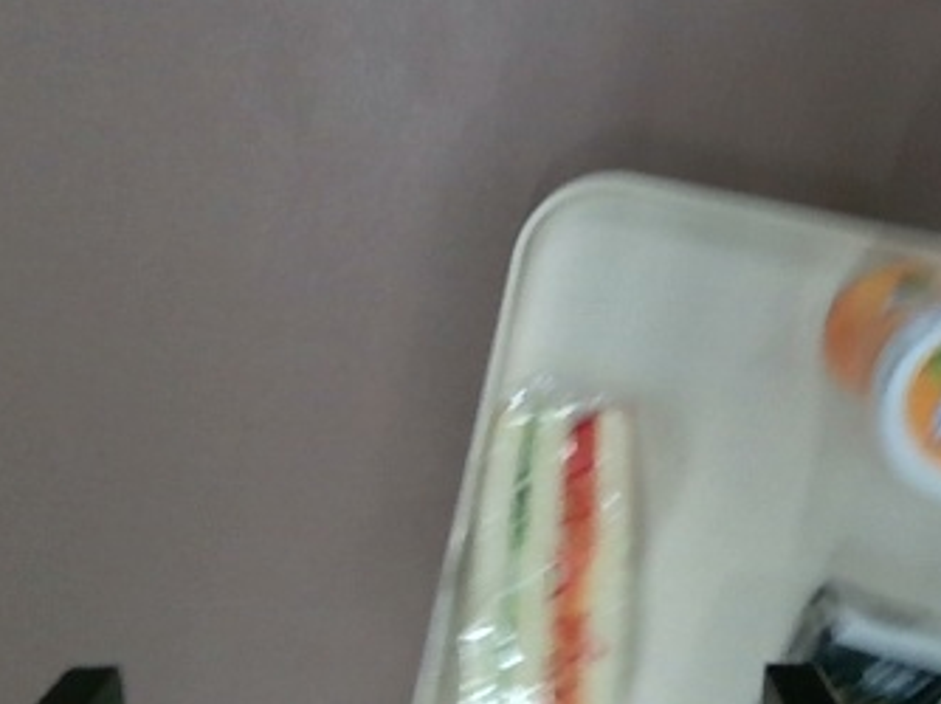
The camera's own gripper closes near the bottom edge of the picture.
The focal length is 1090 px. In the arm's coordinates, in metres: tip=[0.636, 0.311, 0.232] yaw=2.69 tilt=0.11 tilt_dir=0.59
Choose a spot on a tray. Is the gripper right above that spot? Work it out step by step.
Tray: pixel (677, 283)
Spot straight below the gripper: (533, 308)
Error right in the image ≈ 0.051 m
Error up in the image ≈ 0.008 m
Image right, in the arm's axes = (cos(yaw), sin(yaw)) = (cos(2.69), sin(2.69)) = (-0.900, 0.436)
Image up, in the arm's axes = (-sin(yaw), cos(yaw)) = (-0.436, -0.900)
Move = error right × image right + error up × image up = 0.051 × (-0.900, 0.436) + 0.008 × (-0.436, -0.900) = (-0.049, 0.015) m
Target = tip + move = (0.636, 0.311) + (-0.049, 0.015) = (0.587, 0.326) m
Distance to move = √((-0.049)² + 0.015²) = 0.051 m
Lined up (within 0.02 m)? 0.051 ≥ 0.02, so no
